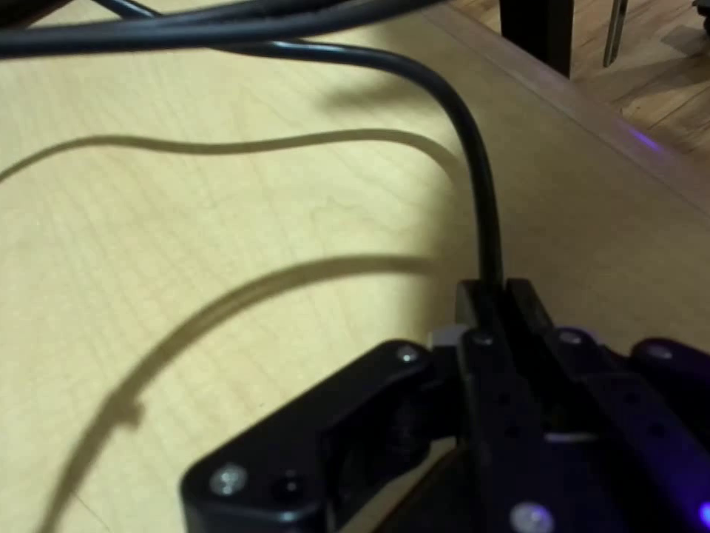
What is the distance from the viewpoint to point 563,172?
0.681 feet

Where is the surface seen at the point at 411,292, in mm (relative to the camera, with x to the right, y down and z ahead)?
(21, 10, 198)

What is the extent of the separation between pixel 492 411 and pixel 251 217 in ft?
0.559

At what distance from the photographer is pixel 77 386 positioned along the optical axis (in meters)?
0.215

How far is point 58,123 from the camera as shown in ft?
1.053

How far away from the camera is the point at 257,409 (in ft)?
0.620

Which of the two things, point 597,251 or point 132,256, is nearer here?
point 597,251

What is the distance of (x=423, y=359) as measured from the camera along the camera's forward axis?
4.69 inches

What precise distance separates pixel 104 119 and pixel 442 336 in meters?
0.256

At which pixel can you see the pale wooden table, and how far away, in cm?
[293,207], 23.7 cm

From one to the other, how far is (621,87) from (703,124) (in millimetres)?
218

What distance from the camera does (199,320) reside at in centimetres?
21.7

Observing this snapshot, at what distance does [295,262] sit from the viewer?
0.220 meters

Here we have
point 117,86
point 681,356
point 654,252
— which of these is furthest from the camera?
point 117,86

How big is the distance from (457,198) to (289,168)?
0.266 feet

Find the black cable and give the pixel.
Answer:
(487, 200)

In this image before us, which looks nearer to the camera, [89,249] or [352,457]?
[352,457]

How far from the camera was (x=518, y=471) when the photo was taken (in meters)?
0.076

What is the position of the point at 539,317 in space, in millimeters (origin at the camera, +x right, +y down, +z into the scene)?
(49, 13, 141)
